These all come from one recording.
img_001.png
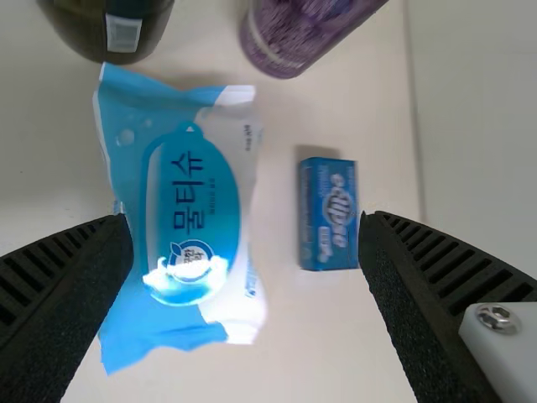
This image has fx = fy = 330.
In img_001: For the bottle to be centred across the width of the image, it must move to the right.
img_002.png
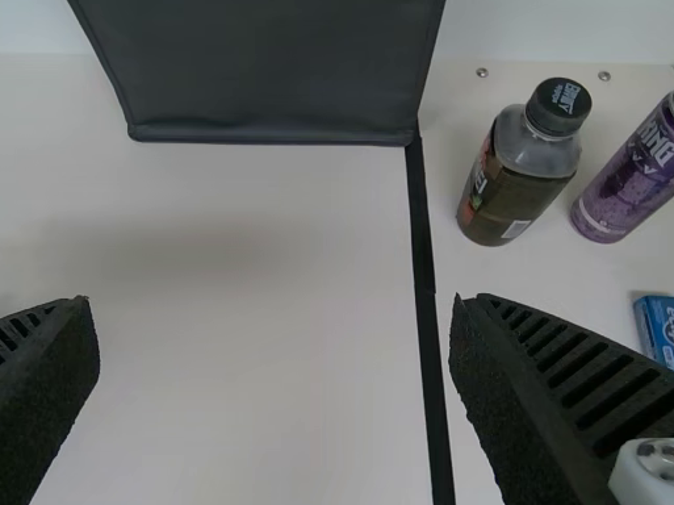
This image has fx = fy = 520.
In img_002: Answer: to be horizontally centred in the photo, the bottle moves left.
